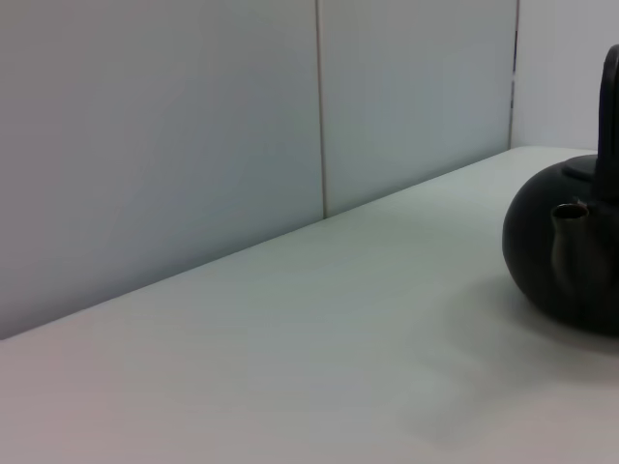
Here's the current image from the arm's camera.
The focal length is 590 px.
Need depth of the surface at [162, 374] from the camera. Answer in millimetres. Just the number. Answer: 322
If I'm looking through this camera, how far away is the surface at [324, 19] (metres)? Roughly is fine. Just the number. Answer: 0.52
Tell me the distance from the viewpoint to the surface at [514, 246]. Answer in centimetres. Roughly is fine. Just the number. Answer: 34
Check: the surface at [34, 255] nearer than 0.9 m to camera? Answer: yes
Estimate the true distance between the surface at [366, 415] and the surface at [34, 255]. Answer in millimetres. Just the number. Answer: 239
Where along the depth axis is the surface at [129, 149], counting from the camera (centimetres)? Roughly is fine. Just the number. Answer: 41
